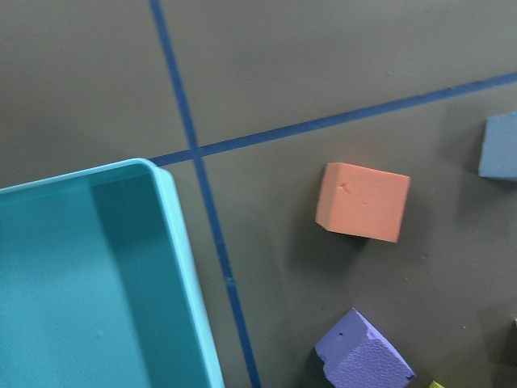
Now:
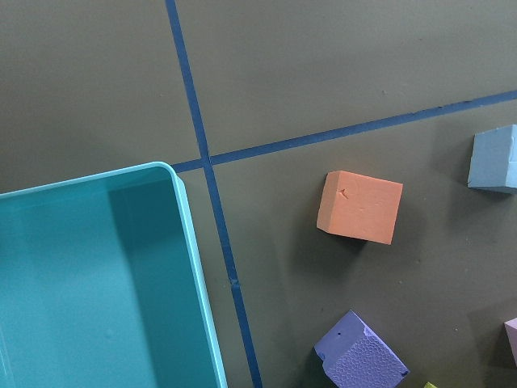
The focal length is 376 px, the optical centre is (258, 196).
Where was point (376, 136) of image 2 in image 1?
[380, 122]
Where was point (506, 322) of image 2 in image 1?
[516, 319]
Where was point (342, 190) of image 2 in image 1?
[342, 184]
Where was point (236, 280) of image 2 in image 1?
[231, 278]
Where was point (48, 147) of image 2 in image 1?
[27, 140]
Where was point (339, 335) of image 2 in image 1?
[341, 335]
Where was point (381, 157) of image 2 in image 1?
[386, 145]
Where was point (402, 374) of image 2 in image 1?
[408, 378]
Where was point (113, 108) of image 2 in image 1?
[94, 97]
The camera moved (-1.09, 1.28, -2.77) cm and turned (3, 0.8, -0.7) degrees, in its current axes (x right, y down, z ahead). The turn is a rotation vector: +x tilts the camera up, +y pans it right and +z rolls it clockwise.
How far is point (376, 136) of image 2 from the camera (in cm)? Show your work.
Same point in image 1: (380, 122)
Lens distortion: small
With the camera's turn undone = (380, 122) rotated by (-3, -0.8, 0.7) degrees = (374, 144)
Parallax in y = 144 − 136 = 8 px, too small to triangulate
Depth ≈ 41.4 cm
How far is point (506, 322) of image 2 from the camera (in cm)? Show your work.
Same point in image 1: (516, 319)
Lens distortion: small
With the camera's turn undone = (516, 319) rotated by (-3, -0.8, 0.7) degrees = (511, 343)
Parallax in y = 343 − 322 = 21 px
Pixels from centre = 343 − 196 = 147 px
Depth = (focal length × move down − pixels from centre × move ahead) / parallax = (376 × 1.28 − 147 × (-2.77)) / 21 = (481.28 − (-407.19)) / 21 = 888.47 / 21 = 42.3 cm
